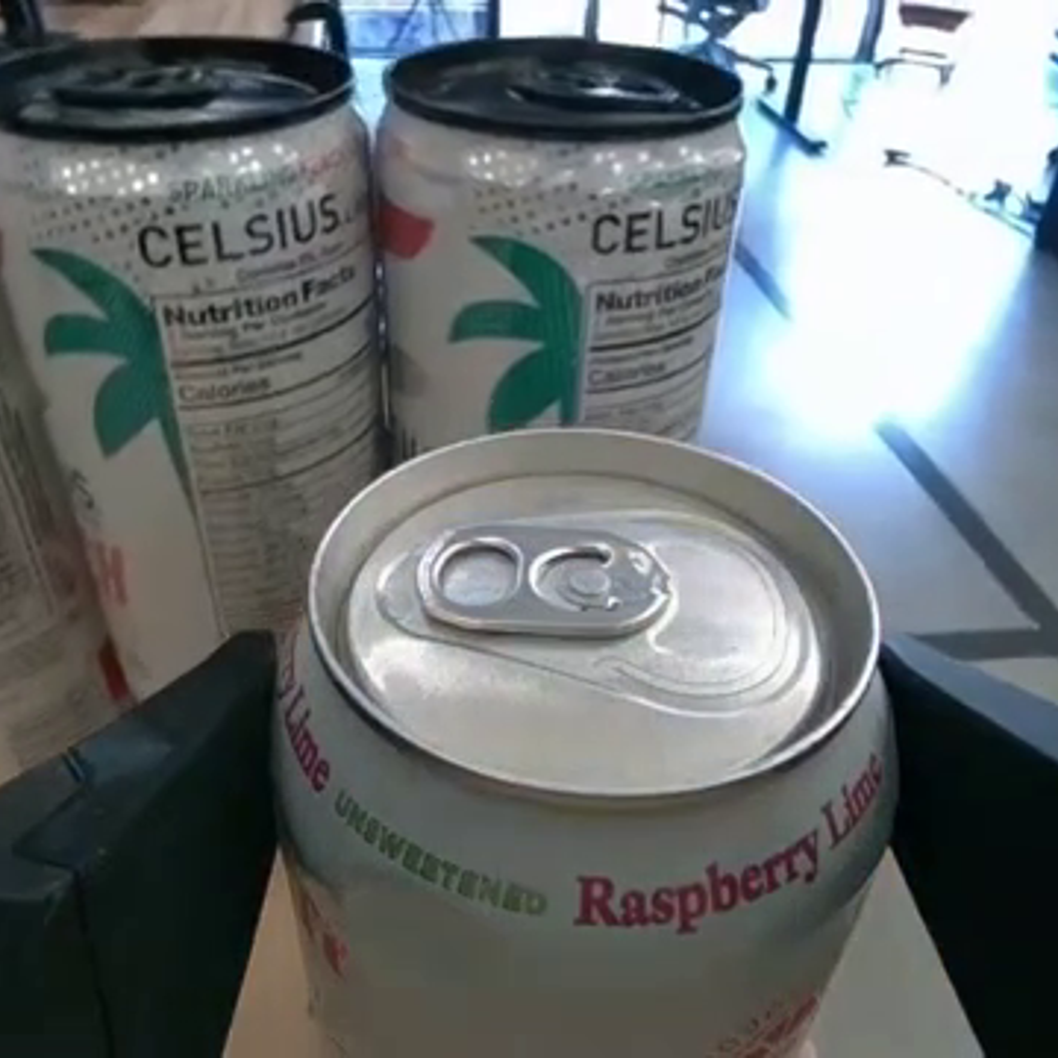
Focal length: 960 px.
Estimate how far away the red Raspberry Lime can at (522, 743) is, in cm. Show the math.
Real span ≈ 5.7 cm
Opposite edges: (277, 743), (891, 743)
Span in the image = 891 - 277 = 614 px
Distance from the camera = focal length × real span / span in the image = 960 × 5.7 / 614 = 8.9 cm
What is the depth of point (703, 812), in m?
0.076
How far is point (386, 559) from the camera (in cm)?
9.7
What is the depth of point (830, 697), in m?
0.085
